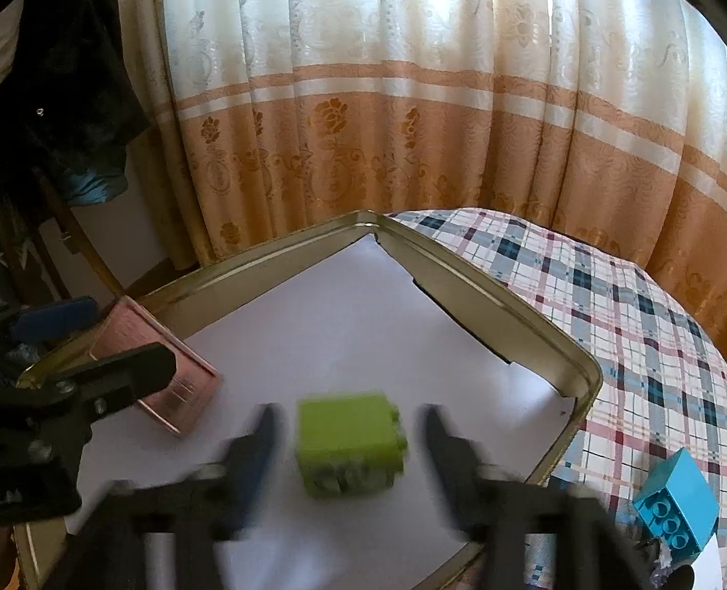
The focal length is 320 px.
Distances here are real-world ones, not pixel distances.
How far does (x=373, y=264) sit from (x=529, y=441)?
0.518ft

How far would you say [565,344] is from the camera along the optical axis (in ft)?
0.449

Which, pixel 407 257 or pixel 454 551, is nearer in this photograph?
pixel 454 551

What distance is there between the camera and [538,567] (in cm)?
9.0

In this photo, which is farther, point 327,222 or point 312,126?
point 312,126

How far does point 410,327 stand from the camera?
0.650 feet

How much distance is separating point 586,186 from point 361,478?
1.642ft

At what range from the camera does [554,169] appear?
401 millimetres

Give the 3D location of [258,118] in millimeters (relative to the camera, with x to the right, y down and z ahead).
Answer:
(-230, -412, 612)

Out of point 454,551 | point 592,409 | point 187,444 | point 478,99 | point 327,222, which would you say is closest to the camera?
point 454,551

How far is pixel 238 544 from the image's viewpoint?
0.322ft

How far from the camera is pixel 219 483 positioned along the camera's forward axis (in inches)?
2.43

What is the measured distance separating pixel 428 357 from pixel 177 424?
14.5cm

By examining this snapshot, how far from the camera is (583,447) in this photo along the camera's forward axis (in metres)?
0.137

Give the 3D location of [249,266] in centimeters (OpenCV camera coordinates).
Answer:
(-7.4, -2.0, 19.8)

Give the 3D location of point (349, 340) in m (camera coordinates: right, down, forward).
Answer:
(-0.009, 0.027, 0.189)

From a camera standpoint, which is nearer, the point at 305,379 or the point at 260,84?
the point at 305,379

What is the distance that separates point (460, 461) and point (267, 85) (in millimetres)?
746

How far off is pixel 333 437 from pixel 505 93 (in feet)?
1.714

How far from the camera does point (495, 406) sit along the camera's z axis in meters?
0.155

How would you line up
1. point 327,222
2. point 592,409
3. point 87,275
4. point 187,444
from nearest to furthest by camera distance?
point 187,444
point 592,409
point 327,222
point 87,275

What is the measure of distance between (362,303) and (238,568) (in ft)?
0.563

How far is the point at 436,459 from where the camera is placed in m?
0.080
